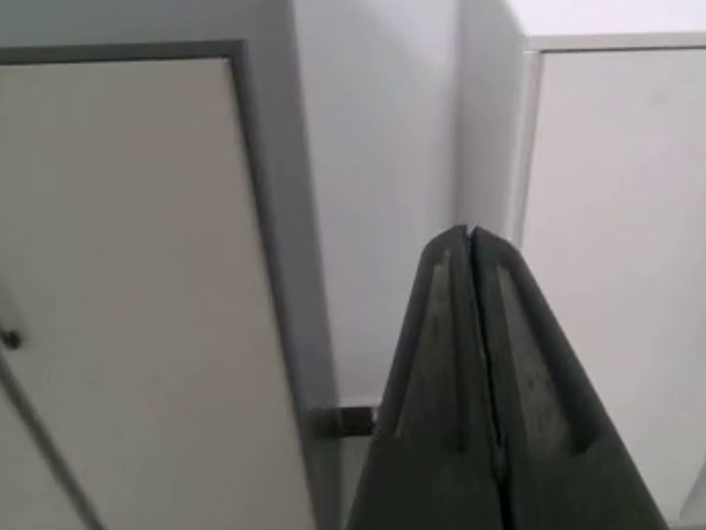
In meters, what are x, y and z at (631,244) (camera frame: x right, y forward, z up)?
(0.219, 0.508, 0.016)

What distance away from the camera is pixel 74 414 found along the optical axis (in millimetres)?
624

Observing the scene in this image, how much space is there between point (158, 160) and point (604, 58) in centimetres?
29.8

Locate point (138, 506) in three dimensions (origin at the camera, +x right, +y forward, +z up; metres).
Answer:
(-0.224, 0.722, -0.255)

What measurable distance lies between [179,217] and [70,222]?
0.246ft

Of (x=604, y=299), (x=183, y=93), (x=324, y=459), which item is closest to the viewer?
(x=183, y=93)

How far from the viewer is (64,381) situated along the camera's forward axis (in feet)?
1.96

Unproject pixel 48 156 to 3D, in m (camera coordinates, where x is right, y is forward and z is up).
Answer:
(-0.198, 0.458, 0.071)

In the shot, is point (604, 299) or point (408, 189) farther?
point (408, 189)

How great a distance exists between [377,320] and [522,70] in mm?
540

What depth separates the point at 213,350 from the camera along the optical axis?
57.5 centimetres

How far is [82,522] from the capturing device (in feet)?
2.42

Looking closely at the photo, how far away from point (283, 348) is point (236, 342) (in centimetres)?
3.9

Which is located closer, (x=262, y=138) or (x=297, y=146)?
(x=262, y=138)

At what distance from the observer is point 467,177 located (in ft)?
2.22

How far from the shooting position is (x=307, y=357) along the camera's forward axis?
685 millimetres

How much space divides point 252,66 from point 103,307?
9.27 inches

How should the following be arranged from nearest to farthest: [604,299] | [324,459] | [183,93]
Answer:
[183,93], [604,299], [324,459]

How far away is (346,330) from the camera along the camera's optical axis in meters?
0.93

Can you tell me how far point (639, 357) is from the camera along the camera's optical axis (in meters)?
0.59

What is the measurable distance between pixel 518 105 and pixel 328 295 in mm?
495

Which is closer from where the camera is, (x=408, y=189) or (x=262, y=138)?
(x=262, y=138)

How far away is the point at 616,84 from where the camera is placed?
424 mm
